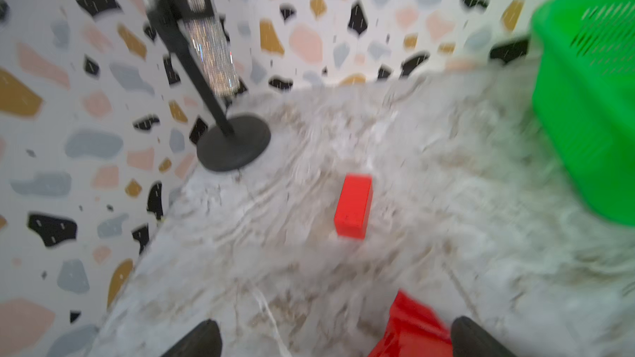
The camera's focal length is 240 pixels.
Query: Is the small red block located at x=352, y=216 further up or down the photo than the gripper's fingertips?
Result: In the photo, the small red block located at x=352, y=216 appears further up.
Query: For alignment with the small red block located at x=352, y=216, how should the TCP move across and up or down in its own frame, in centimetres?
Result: Move 1.5 centimetres to the right and 2.5 centimetres down.
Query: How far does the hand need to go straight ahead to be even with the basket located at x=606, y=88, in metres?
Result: Approx. 0.137 metres.
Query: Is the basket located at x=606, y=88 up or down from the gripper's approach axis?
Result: In gripper coordinates, the vertical direction toward the basket located at x=606, y=88 is up.
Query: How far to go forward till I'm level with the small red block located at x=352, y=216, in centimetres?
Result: 12.3 centimetres from the fingertips.
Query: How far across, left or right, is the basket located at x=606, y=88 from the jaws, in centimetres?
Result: 21.0 centimetres to the right, approximately.
